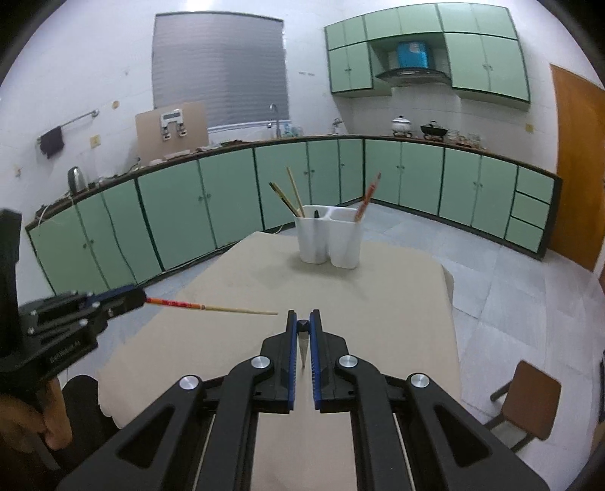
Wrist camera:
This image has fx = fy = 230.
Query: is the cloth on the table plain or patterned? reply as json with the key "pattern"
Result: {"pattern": "plain"}
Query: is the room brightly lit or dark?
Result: the room is brightly lit.
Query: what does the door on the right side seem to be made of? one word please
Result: wood
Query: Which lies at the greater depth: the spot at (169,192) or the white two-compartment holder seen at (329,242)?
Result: The spot at (169,192)
